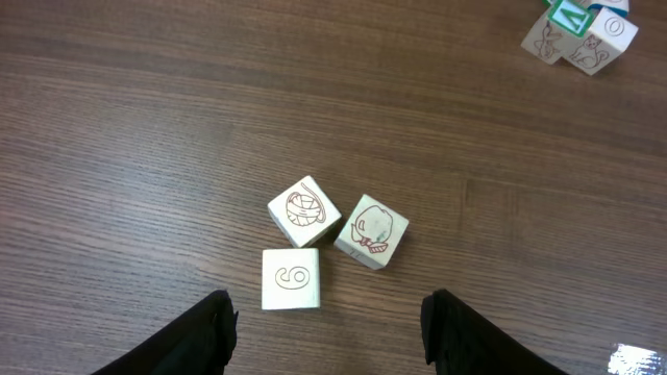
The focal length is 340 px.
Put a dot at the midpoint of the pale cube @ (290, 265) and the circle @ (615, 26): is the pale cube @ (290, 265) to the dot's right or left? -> Left.
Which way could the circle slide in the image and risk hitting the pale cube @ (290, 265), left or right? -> Left.
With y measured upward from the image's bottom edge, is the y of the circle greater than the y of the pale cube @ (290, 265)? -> Yes.
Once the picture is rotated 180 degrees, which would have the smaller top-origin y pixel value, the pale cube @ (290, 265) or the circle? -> The pale cube.
